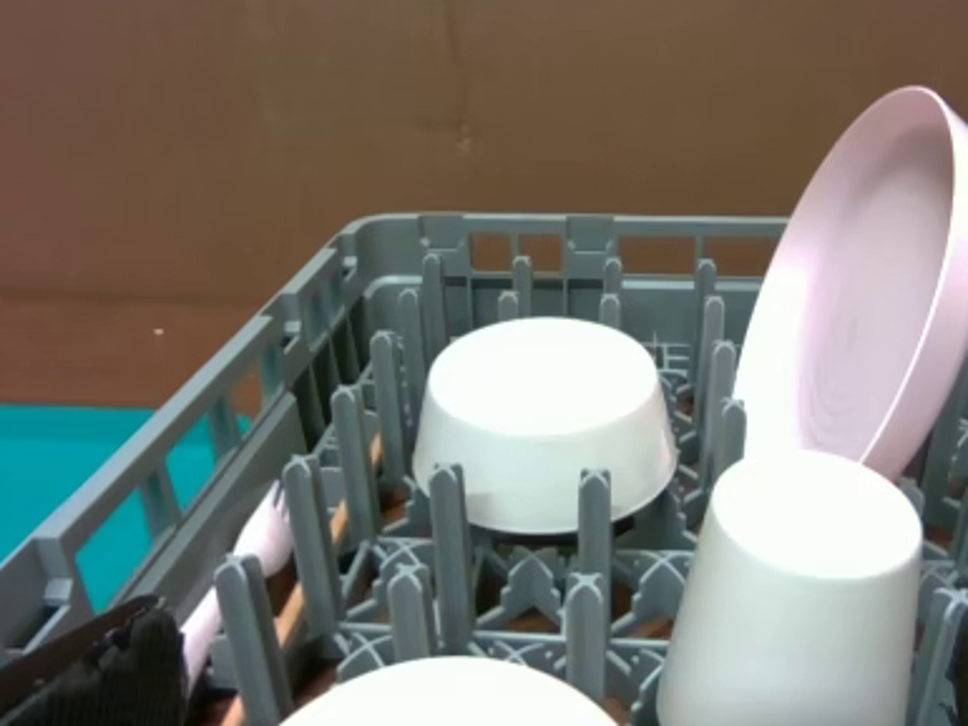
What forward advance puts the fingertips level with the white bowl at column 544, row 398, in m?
About 0.21 metres.

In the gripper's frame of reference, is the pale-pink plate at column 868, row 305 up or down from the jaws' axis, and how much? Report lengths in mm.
The gripper should go 57 millimetres down.

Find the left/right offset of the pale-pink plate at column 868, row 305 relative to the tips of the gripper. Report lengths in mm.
125 millimetres right.

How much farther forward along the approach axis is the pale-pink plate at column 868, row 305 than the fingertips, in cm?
About 25 centimetres.

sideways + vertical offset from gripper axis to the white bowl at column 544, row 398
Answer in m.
It's 0.01 metres left and 0.08 metres down.

